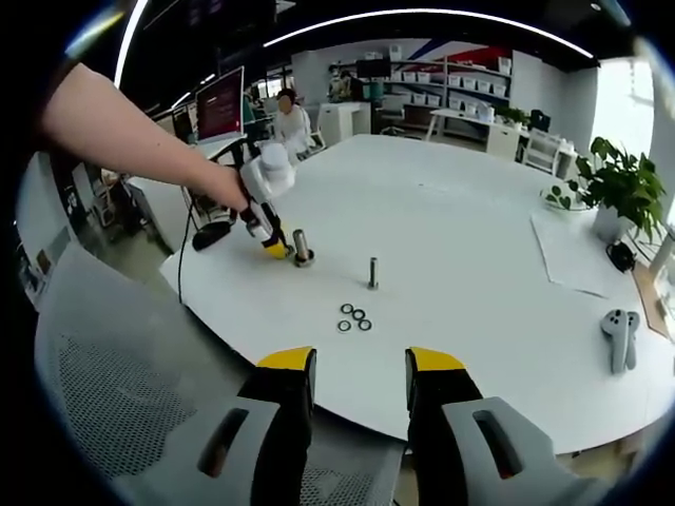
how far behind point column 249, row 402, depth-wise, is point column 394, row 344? 21.6 centimeters
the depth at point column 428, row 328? 28.6 centimeters
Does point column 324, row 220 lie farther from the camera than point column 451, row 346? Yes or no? yes
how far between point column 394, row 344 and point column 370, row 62 451.1 centimeters
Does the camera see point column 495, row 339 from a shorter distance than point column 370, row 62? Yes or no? yes
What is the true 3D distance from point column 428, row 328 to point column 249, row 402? 27.4 centimeters
